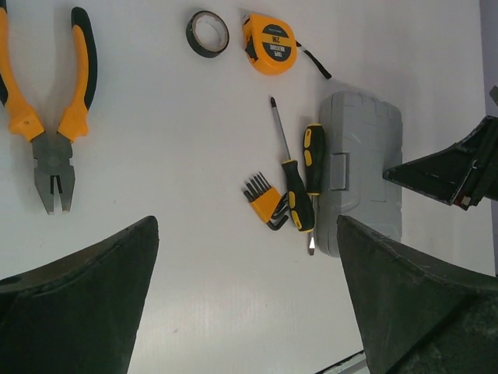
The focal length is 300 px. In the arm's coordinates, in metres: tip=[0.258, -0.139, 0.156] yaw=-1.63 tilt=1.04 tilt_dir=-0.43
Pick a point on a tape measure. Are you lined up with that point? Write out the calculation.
Tape measure: pixel (272, 46)
Where the gripper would land, going straight down: (162, 217)
Gap right in the image ~ 0.109 m
Gap up in the image ~ 0.181 m
Image right, in the arm's axes = (cos(yaw), sin(yaw)) = (cos(-1.63), sin(-1.63)) = (-0.059, -0.998)
Image up, in the arm's axes = (-sin(yaw), cos(yaw)) = (0.998, -0.059)
Move = gap right * image right + gap up * image up = 0.109 * (-0.059, -0.998) + 0.181 * (0.998, -0.059) = (0.174, -0.119) m
New position = tip + move = (0.258, -0.139) + (0.174, -0.119) = (0.432, -0.258) m
Length of the move = sqrt(0.174**2 + (-0.119)**2) = 0.211 m
Lined up (within 0.02 m)? 0.211 >= 0.02, so no
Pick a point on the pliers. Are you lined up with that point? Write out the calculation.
Pliers: pixel (52, 153)
Where the gripper would land, going straight down: (162, 217)
Gap right in the image ~ -0.086 m
Gap up in the image ~ 0.049 m
Image right, in the arm's axes = (cos(yaw), sin(yaw)) = (cos(-1.63), sin(-1.63)) = (-0.059, -0.998)
Image up, in the arm's axes = (-sin(yaw), cos(yaw)) = (0.998, -0.059)
Move = gap right * image right + gap up * image up = -0.086 * (-0.059, -0.998) + 0.049 * (0.998, -0.059) = (0.054, 0.083) m
New position = tip + move = (0.258, -0.139) + (0.054, 0.083) = (0.312, -0.056) m
Length of the move = sqrt(0.054**2 + 0.083**2) = 0.099 m
Lined up (within 0.02 m)? 0.099 >= 0.02, so no
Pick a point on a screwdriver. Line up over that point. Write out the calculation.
Screwdriver: pixel (299, 202)
Where the gripper would land, going straight down: (162, 217)
Gap right in the image ~ 0.147 m
Gap up in the image ~ 0.014 m
Image right, in the arm's axes = (cos(yaw), sin(yaw)) = (cos(-1.63), sin(-1.63)) = (-0.059, -0.998)
Image up, in the arm's axes = (-sin(yaw), cos(yaw)) = (0.998, -0.059)
Move = gap right * image right + gap up * image up = 0.147 * (-0.059, -0.998) + 0.014 * (0.998, -0.059) = (0.005, -0.148) m
New position = tip + move = (0.258, -0.139) + (0.005, -0.148) = (0.263, -0.287) m
Length of the move = sqrt(0.005**2 + (-0.148)**2) = 0.148 m
Lined up before the move (within 0.02 m)? 0.148 >= 0.02, so no
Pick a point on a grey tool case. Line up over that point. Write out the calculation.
Grey tool case: pixel (362, 125)
Where the gripper would land, going straight down: (162, 217)
Gap right in the image ~ 0.220 m
Gap up in the image ~ 0.104 m
Image right, in the arm's axes = (cos(yaw), sin(yaw)) = (cos(-1.63), sin(-1.63)) = (-0.059, -0.998)
Image up, in the arm's axes = (-sin(yaw), cos(yaw)) = (0.998, -0.059)
Move = gap right * image right + gap up * image up = 0.220 * (-0.059, -0.998) + 0.104 * (0.998, -0.059) = (0.091, -0.226) m
New position = tip + move = (0.258, -0.139) + (0.091, -0.226) = (0.349, -0.365) m
Length of the move = sqrt(0.091**2 + (-0.226)**2) = 0.244 m
Lined up before the move (within 0.02 m)? 0.244 >= 0.02, so no
